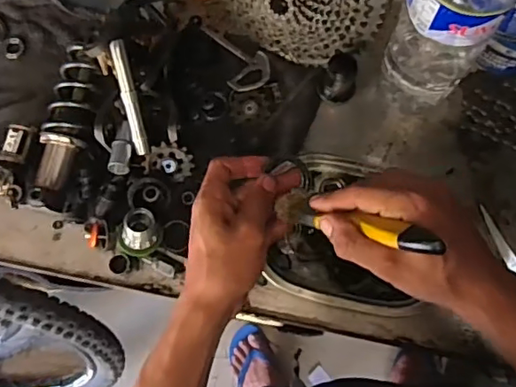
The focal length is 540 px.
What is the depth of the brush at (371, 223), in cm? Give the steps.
Edge pixels: (279, 204), (444, 243)
Physical span across the view ≈ 13.2 cm
Span in the image = √((444 - 279)² + (243 - 204)²) = 170 px
Depth = focal length · physical span / span in the image = 540 · 13.2 / 170 = 41.9 cm
